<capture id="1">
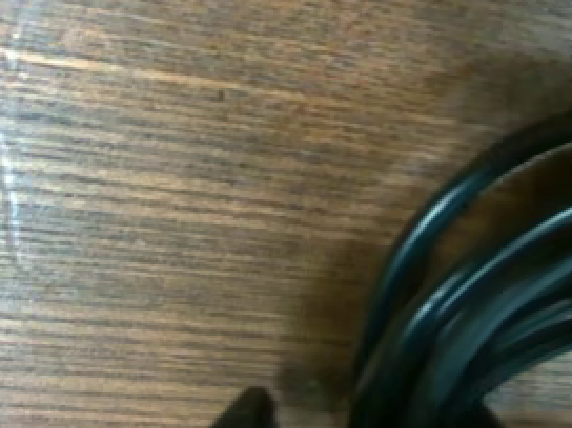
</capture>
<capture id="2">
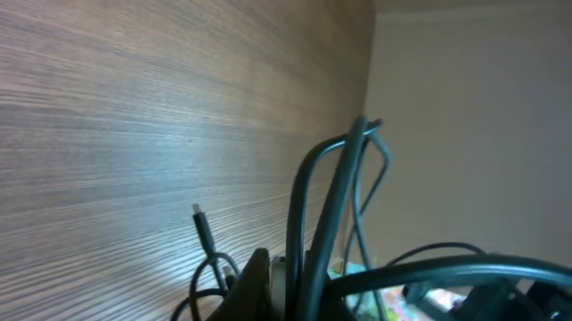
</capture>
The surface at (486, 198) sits 74.5 centimeters from the camera.
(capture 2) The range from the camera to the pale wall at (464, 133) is 76.4 centimeters.
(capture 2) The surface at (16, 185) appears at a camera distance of 20.9 centimeters.
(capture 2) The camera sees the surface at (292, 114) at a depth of 53.2 centimeters.
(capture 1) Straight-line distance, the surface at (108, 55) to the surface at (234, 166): 2.0 centimeters.
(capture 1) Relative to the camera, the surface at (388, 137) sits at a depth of 8.5 centimeters.
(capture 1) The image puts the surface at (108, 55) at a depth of 8.0 centimeters.
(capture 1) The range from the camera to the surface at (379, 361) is 8.7 centimeters.
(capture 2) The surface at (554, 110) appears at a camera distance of 67.5 centimeters.
